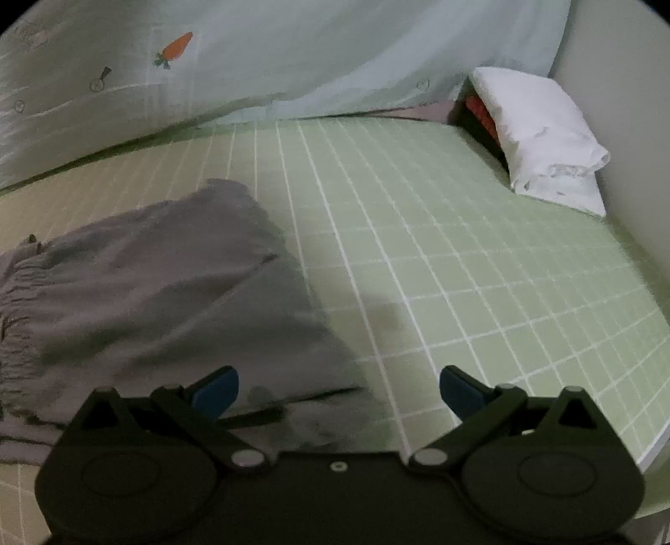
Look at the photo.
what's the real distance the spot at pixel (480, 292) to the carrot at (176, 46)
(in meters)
Just about 0.524 m.
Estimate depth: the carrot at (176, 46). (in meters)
0.305 m.
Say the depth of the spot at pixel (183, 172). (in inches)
Roughly 14.6 in from the viewpoint.
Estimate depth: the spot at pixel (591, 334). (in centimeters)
23.7 cm.
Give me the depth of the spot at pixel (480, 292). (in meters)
Maybe 0.261 m.
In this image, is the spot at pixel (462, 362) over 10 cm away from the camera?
Yes.
